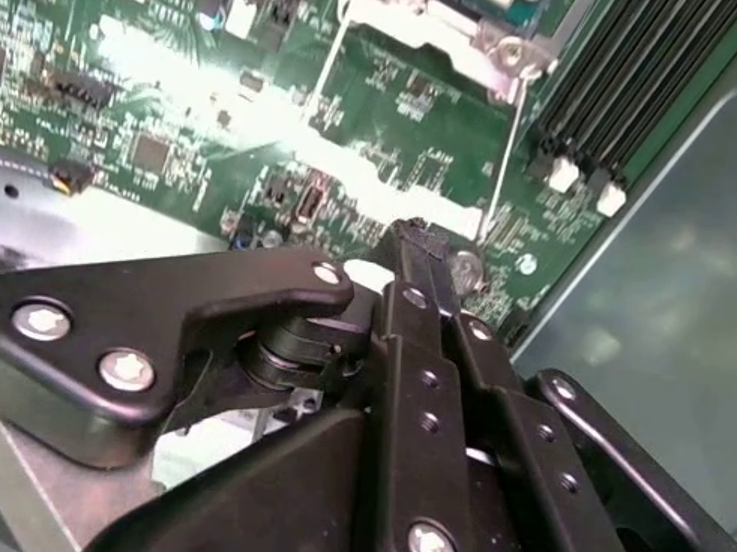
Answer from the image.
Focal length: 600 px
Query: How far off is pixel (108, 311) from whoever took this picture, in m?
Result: Around 0.077m
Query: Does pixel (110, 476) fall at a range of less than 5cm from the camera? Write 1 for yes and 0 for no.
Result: 0
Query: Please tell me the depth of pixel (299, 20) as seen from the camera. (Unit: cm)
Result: Around 19.0cm
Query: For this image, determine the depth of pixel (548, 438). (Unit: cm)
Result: Around 9.5cm
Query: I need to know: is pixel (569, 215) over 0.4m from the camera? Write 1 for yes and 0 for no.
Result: 0
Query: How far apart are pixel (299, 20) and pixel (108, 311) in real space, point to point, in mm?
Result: Around 142mm
